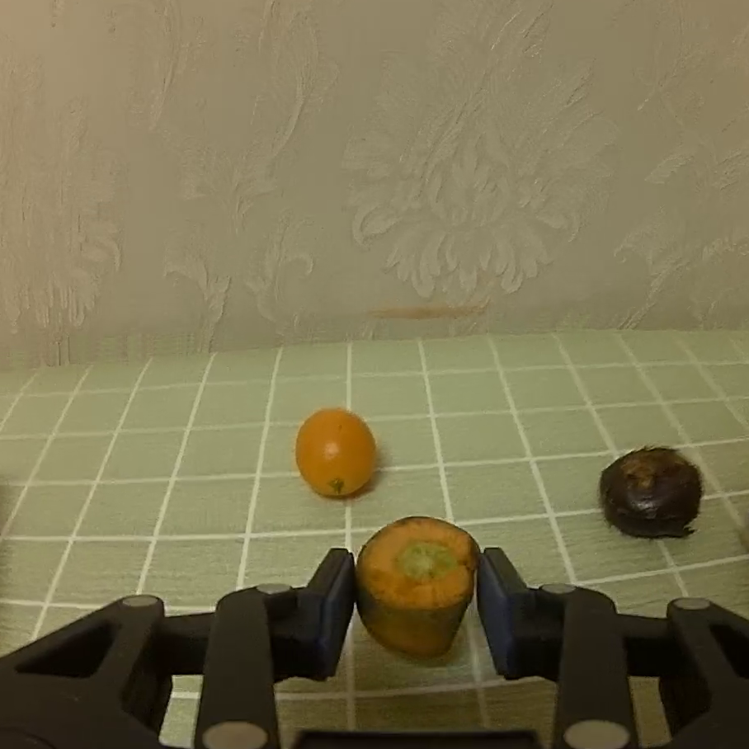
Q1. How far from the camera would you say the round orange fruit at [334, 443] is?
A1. 22.5 centimeters.

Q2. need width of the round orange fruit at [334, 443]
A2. 3.0 centimeters.

